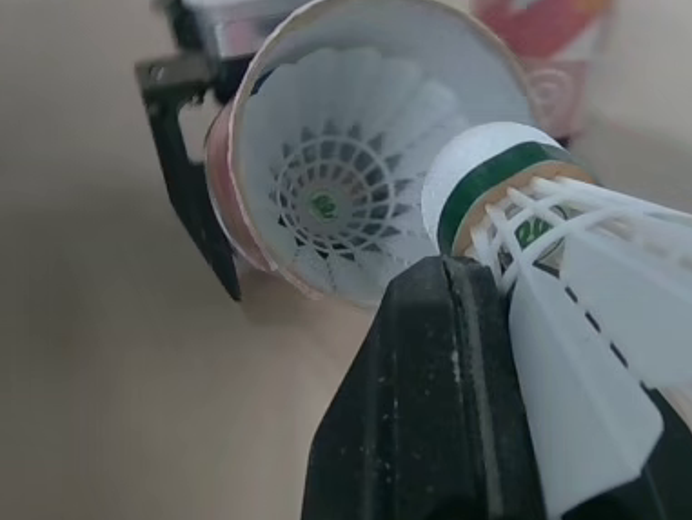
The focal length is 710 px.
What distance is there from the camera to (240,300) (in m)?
0.271

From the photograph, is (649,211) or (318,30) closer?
(649,211)

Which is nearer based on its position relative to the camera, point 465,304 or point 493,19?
point 465,304

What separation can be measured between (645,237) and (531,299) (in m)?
0.019

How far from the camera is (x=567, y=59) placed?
1.063 ft

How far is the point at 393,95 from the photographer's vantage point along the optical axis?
17.4 cm

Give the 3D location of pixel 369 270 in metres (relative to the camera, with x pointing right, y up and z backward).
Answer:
(0.006, -0.002, -0.178)

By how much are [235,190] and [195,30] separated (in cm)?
8.5

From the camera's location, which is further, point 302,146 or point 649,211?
point 302,146

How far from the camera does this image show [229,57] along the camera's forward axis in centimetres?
21.0

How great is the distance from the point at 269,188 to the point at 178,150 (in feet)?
0.261

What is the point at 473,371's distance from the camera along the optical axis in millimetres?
66

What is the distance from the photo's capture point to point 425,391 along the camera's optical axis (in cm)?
6.3

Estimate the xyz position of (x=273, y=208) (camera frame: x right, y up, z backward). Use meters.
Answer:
(-0.018, 0.013, -0.180)

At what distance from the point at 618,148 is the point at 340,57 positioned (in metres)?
0.232

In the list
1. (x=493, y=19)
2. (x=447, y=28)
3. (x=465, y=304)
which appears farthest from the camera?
(x=493, y=19)

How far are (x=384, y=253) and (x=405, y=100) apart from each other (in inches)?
1.49

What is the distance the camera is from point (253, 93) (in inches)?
6.59

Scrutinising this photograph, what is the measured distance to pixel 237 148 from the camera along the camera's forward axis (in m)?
0.162

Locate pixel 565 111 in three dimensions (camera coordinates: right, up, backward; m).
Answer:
(0.110, 0.074, -0.345)

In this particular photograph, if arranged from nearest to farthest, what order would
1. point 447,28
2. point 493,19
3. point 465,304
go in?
point 465,304
point 447,28
point 493,19

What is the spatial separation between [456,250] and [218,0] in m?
0.131

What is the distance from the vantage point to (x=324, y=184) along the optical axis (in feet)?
0.603
